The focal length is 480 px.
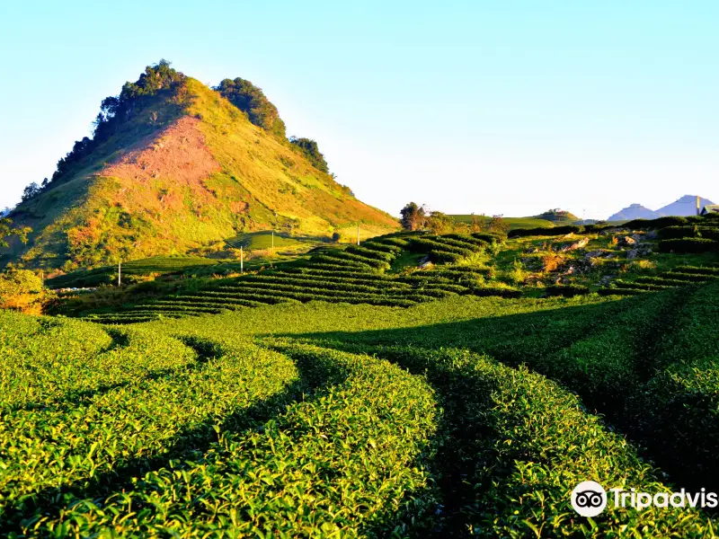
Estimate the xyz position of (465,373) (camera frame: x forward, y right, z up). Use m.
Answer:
(18.47, 4.08, -4.02)

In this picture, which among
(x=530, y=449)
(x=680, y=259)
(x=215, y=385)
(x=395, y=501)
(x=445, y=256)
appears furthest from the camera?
(x=445, y=256)

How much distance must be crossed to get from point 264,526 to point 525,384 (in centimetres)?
1125

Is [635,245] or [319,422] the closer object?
[319,422]

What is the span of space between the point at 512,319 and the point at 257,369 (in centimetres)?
2437

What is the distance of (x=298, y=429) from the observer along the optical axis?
959 cm

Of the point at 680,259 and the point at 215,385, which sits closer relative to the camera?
the point at 215,385

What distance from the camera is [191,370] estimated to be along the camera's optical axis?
1696 cm

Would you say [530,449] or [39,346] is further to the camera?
[39,346]

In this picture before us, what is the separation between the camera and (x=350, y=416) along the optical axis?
10.5m

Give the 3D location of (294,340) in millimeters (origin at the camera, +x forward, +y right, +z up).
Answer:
(33151, -4481, -4935)

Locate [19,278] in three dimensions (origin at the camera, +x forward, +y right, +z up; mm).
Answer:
(58597, -40956, -1159)

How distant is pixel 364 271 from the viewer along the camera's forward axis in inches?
2547

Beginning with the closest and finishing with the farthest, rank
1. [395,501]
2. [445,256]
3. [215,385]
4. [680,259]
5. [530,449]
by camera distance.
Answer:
[395,501] < [530,449] < [215,385] < [680,259] < [445,256]

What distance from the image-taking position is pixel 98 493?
8303 millimetres

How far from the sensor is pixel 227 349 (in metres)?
25.4

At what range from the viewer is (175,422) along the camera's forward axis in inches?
444

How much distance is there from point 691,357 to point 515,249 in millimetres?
56493

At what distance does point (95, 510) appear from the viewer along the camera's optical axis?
20.2ft

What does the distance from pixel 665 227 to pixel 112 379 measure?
244 feet

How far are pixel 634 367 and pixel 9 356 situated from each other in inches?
1013

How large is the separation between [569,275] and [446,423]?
51.5 meters

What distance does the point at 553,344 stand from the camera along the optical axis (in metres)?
24.8
